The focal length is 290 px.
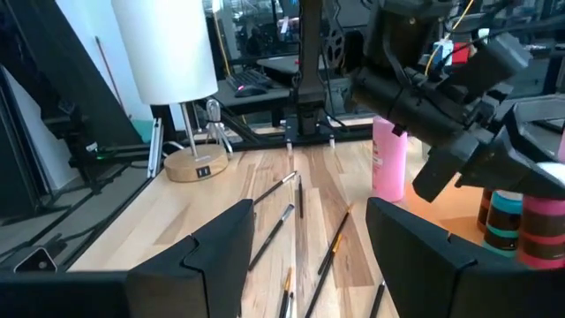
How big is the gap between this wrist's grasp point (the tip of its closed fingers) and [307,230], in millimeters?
321

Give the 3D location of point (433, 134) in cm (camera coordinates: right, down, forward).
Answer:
(13.7, -2.3, 26.8)

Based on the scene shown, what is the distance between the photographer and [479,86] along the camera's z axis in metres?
0.240

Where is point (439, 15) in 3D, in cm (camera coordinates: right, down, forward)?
(12.0, -11.5, 22.6)

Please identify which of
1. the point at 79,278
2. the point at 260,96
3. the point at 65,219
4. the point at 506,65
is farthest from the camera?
the point at 65,219

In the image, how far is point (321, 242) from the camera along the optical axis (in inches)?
15.39

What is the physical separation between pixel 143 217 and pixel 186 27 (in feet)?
1.126

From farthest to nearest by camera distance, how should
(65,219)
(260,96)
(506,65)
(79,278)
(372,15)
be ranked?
(65,219) > (260,96) > (372,15) > (506,65) > (79,278)

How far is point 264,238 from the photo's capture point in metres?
0.411

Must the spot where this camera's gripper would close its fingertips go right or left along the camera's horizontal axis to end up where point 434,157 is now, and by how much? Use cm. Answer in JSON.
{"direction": "right", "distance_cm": 9.9}

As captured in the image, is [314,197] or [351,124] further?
[351,124]

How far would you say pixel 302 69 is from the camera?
0.625 m

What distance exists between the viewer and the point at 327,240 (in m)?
0.391

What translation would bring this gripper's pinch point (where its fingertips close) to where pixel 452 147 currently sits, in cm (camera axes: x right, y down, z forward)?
(10.9, -2.7, 9.8)

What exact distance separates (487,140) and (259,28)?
3.598 metres

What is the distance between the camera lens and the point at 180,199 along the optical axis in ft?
1.775

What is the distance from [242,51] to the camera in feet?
11.440

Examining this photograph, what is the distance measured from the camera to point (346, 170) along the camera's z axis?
0.579 m

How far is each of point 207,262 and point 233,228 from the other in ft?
0.059

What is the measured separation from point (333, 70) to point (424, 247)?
300 millimetres

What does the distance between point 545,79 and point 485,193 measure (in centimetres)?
465.3

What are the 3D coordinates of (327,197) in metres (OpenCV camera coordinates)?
(0.067, 0.066, 0.494)

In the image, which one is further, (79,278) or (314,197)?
(314,197)

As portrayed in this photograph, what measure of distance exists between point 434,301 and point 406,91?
0.245 metres

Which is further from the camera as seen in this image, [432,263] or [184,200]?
[184,200]

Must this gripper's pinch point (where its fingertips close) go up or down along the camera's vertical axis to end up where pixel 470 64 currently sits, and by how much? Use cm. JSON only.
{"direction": "up", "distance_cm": 9.8}

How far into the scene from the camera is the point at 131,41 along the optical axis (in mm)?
496
